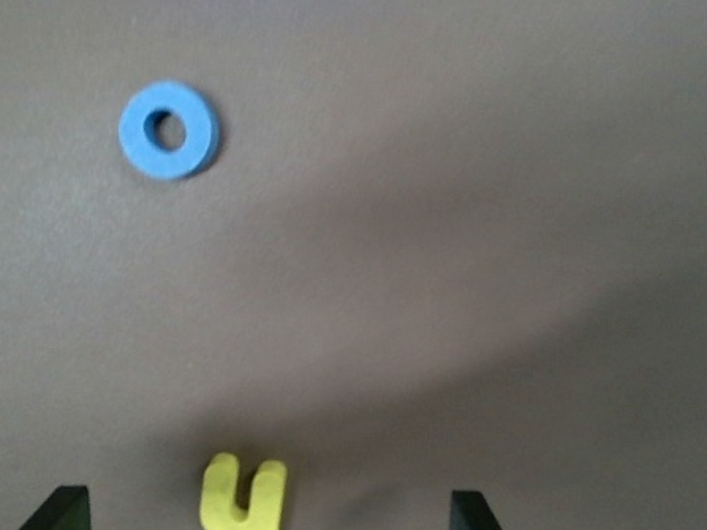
depth from camera for the point at (555, 94)
165 mm
Estimate depth: the point at (703, 499).
178 mm
Please give distance of the point at (317, 46) from the point at (136, 89).
51 mm
distance camera the point at (532, 138)
166 mm
Less than 80 mm from the camera: is that where the point at (410, 53) is? Write 1 for yes and 0 for no.
0
Need depth of the point at (136, 89) from the camera.
166 mm
